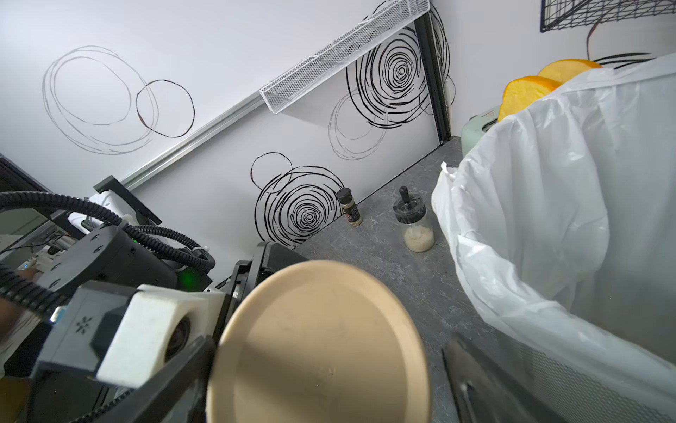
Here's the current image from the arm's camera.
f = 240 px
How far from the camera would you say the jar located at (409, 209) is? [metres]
0.47 metres.

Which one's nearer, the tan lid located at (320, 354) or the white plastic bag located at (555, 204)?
The tan lid.

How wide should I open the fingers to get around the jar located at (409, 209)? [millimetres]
53 millimetres.

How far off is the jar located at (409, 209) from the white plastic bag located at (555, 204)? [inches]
9 inches.

